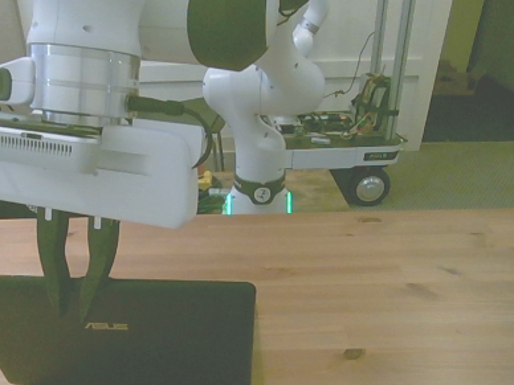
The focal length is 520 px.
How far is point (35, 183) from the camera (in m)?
0.422
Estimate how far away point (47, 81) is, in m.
0.369
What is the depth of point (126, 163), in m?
0.397
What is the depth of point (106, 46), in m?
0.366
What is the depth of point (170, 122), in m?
0.391
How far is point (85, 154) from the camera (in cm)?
40.5
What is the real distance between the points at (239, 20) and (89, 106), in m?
0.136
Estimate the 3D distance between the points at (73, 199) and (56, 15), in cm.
13.4
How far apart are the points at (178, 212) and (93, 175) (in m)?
0.074
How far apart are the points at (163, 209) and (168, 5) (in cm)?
16.4
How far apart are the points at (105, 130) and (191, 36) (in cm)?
10.9
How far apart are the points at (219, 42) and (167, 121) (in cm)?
8.2
